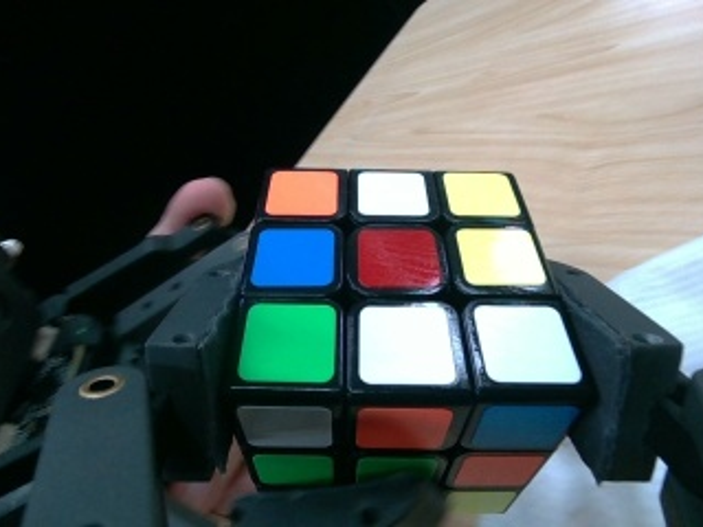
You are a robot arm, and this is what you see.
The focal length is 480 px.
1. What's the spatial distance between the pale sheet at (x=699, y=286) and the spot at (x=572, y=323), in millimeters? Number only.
140
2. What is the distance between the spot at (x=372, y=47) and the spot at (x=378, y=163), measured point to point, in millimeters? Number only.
972
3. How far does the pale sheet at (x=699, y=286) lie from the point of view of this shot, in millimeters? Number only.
181
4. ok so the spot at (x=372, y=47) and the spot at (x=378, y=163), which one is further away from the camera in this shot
spot at (x=372, y=47)
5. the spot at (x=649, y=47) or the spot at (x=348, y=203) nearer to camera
spot at (x=348, y=203)
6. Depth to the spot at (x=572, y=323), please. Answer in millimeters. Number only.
80
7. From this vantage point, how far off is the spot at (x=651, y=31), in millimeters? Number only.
289
